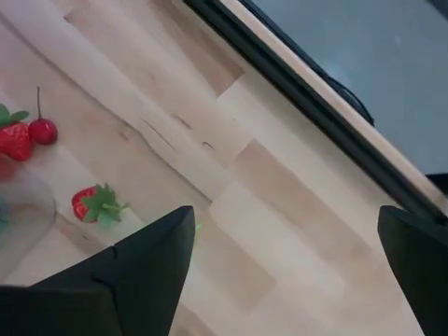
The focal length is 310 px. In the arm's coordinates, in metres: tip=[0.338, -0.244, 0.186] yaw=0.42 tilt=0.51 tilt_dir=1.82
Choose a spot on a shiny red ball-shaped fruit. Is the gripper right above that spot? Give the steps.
Shiny red ball-shaped fruit: at (42, 127)
Going straight down, the gripper lands at: (259, 213)
Offset right in the image ≈ -0.193 m
Offset up in the image ≈ 0.074 m
Image right, in the arm's axes = (cos(yaw), sin(yaw)) = (cos(0.42), sin(0.42)) = (0.913, 0.408)
Image up, in the arm's axes = (-sin(yaw), cos(yaw)) = (-0.408, 0.913)
Move = offset right × image right + offset up × image up = -0.193 × (0.913, 0.408) + 0.074 × (-0.408, 0.913) = (-0.206, -0.011) m
Goal = tip + move = (0.338, -0.244) + (-0.206, -0.011) = (0.132, -0.255) m
Length of the move = √((-0.206)² + (-0.011)²) = 0.206 m
Lined up (within 0.02 m)? 0.206 ≥ 0.02, so no
